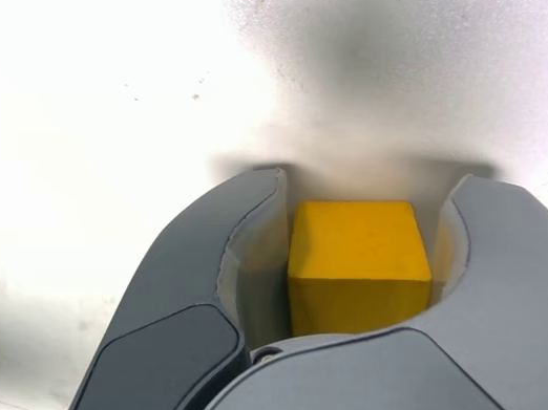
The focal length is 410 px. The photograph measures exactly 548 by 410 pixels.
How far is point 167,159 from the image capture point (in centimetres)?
14.4

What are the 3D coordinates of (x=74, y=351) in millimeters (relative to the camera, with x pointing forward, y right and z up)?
(216, -106, -78)

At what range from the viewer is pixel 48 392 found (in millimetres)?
243

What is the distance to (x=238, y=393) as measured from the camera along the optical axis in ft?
0.183

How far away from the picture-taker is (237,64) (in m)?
0.123

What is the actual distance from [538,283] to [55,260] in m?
0.180

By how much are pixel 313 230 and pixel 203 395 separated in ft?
0.245

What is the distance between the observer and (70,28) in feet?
0.404

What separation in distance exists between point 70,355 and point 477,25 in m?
0.235

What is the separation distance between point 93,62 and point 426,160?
109 millimetres

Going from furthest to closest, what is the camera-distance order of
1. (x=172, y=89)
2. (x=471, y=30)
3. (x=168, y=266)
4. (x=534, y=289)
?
(x=172, y=89) > (x=471, y=30) > (x=168, y=266) > (x=534, y=289)

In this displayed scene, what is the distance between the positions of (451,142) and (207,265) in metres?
0.087

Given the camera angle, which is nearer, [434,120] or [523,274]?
[523,274]

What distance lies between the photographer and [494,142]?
4.92 inches

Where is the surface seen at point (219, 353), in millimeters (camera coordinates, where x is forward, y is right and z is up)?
(67, -9, -24)

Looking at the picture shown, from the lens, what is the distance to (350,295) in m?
0.116

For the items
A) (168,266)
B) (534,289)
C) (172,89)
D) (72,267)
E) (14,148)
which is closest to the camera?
(534,289)

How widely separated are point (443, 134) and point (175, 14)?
0.087m

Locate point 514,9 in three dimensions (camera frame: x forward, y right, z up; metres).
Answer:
(0.105, 0.063, 0.051)

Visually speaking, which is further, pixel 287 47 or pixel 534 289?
pixel 287 47

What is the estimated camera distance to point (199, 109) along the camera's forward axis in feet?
0.433

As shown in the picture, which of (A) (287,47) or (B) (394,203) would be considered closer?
(A) (287,47)

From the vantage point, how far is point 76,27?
12.3 centimetres
